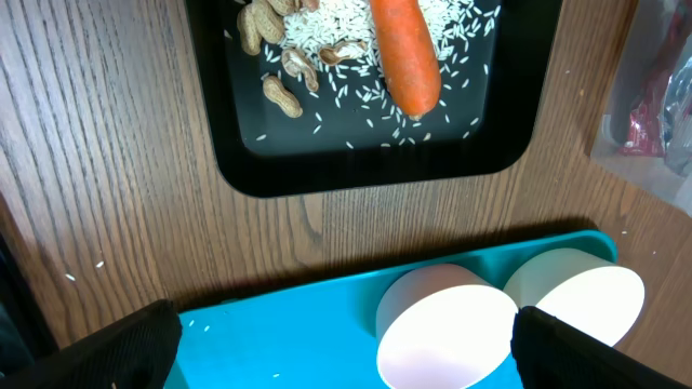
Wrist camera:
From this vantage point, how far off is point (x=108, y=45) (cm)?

18.5cm

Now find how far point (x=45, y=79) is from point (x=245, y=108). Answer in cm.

10.4cm

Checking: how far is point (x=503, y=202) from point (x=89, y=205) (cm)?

29.8cm

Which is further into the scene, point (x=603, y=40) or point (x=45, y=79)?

Point (x=603, y=40)

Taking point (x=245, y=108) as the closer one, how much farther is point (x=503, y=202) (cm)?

7.5cm

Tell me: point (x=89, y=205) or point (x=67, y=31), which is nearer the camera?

Point (x=67, y=31)

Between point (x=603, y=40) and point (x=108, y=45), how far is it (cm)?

31.0cm

